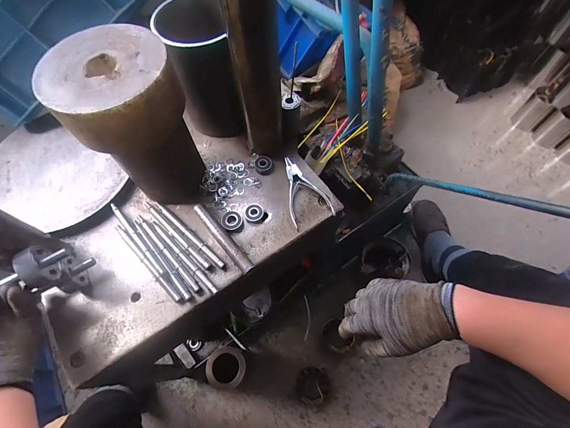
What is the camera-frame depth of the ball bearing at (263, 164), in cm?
53.2
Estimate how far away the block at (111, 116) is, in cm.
43.3
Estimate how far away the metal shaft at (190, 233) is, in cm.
47.4
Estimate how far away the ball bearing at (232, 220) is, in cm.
48.5
